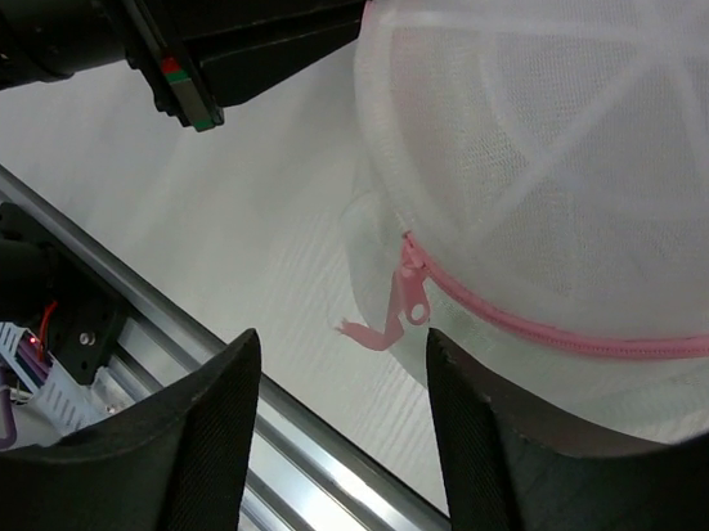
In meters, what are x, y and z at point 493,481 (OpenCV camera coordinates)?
(0.023, 0.035, 0.082)

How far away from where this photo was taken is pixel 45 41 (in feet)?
0.527

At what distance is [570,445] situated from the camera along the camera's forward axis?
6.8 cm

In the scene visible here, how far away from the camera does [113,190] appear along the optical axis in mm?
380

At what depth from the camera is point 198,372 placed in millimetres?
111

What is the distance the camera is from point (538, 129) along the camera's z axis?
0.128 metres

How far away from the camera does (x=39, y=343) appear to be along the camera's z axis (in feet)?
1.312

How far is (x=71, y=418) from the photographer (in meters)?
0.368

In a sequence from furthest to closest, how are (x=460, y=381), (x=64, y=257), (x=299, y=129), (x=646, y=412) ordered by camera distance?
(x=64, y=257) → (x=299, y=129) → (x=646, y=412) → (x=460, y=381)

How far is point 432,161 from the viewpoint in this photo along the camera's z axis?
136 millimetres

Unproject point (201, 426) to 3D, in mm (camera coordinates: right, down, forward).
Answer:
(-27, 28, 88)

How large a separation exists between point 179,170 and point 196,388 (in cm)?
27.8

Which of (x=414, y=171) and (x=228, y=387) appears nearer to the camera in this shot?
(x=228, y=387)

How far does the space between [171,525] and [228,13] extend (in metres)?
0.131

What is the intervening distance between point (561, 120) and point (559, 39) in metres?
0.021

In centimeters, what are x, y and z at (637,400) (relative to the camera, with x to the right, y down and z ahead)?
(11.2, 5.3, 19.7)

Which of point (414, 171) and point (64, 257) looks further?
point (64, 257)

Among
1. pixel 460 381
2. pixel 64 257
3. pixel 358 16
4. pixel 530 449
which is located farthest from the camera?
pixel 64 257

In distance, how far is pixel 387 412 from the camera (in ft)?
0.813

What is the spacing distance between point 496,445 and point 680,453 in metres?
0.043

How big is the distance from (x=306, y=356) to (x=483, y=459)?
19.5cm

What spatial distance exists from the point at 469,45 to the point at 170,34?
8.4cm

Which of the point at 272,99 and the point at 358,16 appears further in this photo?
the point at 272,99
